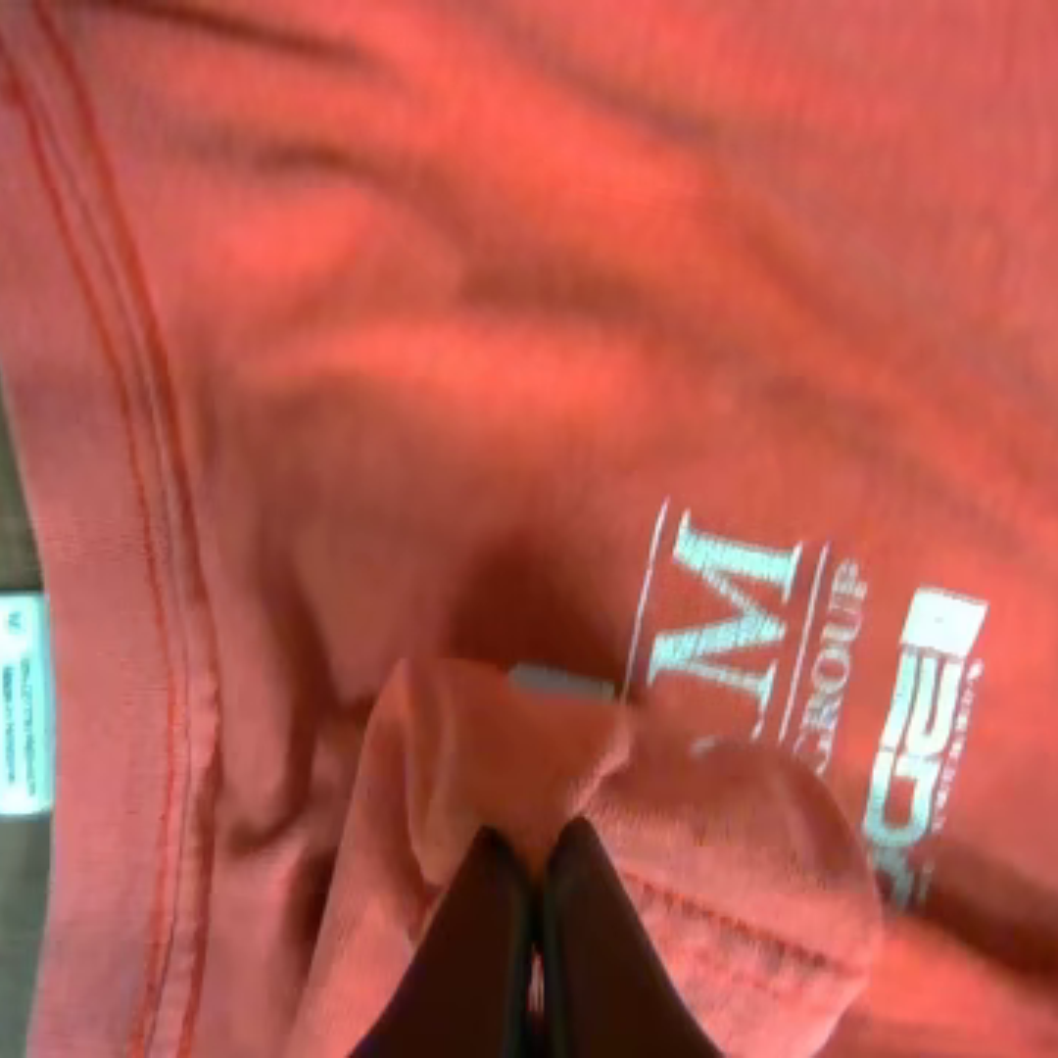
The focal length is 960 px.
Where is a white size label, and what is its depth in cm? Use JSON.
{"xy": [4, 615], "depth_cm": 14.7}
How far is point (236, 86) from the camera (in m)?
0.143
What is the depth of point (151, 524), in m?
0.147
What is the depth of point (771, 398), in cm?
17.0
